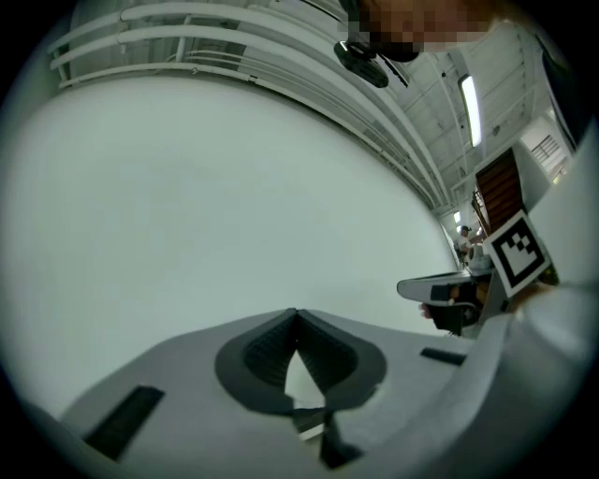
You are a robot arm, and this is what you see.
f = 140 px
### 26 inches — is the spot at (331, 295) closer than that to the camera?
Yes.

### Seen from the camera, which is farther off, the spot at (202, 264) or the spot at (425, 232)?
spot at (425, 232)

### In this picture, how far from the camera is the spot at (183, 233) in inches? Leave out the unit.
7.8

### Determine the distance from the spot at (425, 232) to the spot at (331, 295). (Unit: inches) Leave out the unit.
50.7

